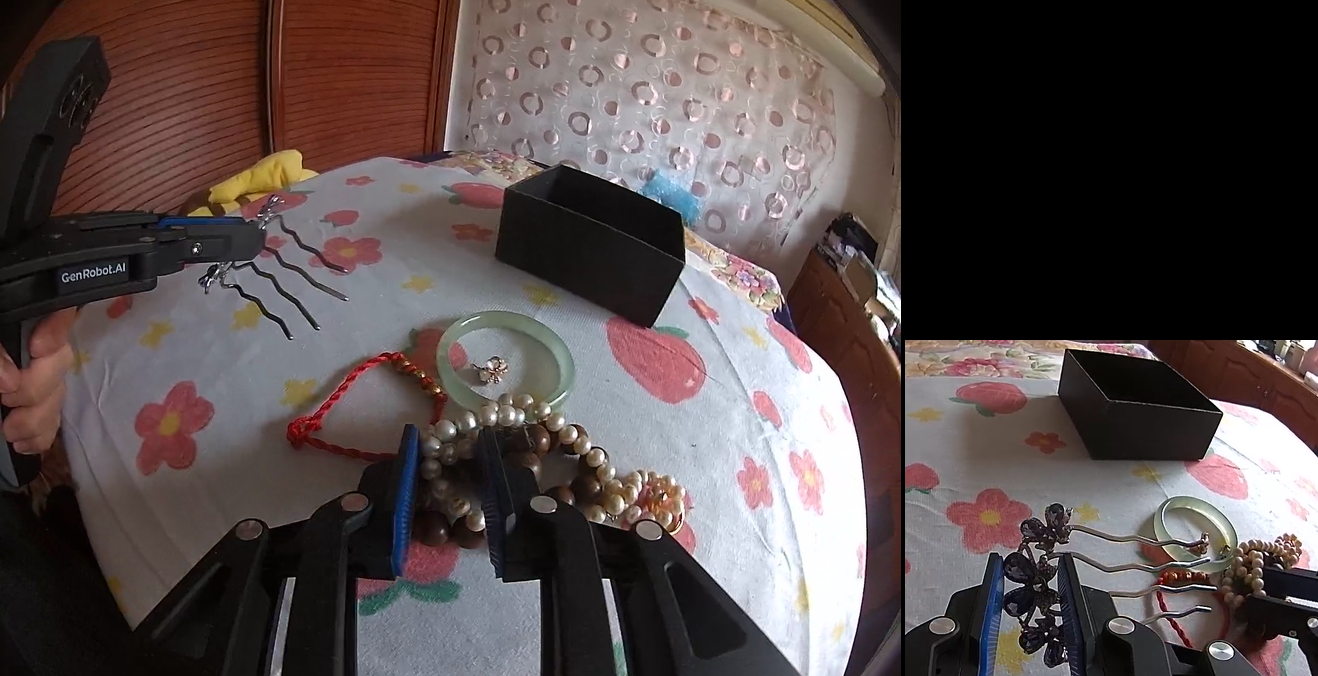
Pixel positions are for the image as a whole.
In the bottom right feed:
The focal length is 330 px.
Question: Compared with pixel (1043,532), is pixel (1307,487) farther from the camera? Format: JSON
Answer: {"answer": true}

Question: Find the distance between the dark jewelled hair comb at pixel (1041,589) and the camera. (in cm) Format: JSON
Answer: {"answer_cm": 11.5}

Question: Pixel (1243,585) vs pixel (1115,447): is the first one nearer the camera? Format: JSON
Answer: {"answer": true}

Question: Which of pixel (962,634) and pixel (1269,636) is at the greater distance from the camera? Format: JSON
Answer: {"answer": "pixel (1269,636)"}

